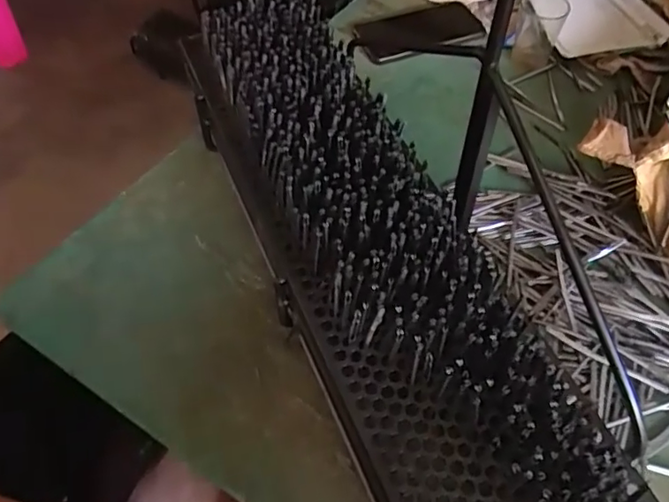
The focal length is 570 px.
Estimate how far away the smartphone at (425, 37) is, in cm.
72.3
